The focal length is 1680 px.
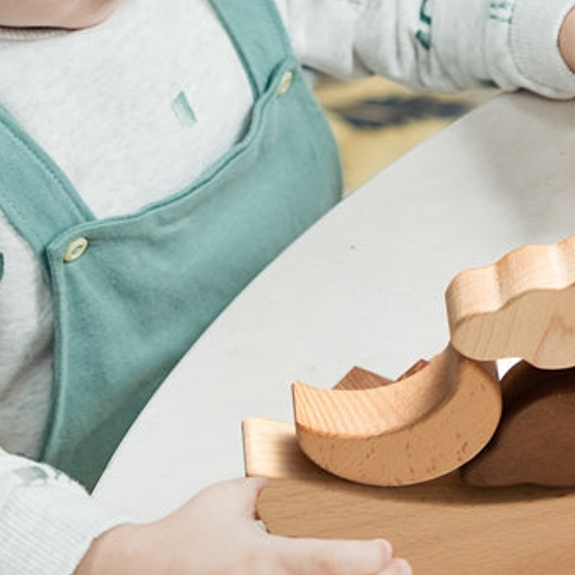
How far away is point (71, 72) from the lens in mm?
780

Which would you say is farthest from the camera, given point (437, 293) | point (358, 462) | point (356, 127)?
point (356, 127)

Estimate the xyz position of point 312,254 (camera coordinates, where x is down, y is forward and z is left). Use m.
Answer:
(-0.01, 0.70, -0.01)

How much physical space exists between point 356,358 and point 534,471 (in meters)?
0.14

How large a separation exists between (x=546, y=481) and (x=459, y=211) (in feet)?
0.63

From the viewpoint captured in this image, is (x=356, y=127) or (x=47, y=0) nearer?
(x=47, y=0)

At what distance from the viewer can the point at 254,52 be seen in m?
0.83

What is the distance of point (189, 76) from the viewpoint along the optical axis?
0.82 meters

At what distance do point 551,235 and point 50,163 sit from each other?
0.23 meters

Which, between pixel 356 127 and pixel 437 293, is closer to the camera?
pixel 437 293

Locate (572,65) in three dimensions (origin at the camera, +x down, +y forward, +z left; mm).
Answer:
(-100, 749, -129)

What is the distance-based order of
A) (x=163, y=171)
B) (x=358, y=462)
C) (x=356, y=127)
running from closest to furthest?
(x=358, y=462), (x=163, y=171), (x=356, y=127)

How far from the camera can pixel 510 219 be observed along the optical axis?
699mm

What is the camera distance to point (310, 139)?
2.91 ft

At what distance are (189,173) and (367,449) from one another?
34 cm

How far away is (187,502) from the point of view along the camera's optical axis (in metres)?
0.60

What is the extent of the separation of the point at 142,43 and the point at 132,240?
0.10m

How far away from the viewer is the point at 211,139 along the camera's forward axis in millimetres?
829

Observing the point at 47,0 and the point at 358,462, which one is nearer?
the point at 358,462

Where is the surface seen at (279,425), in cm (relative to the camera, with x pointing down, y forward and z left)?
(4, 53, 0)

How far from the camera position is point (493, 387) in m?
0.49

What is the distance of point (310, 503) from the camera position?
1.76 feet

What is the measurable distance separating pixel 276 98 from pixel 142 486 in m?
0.27
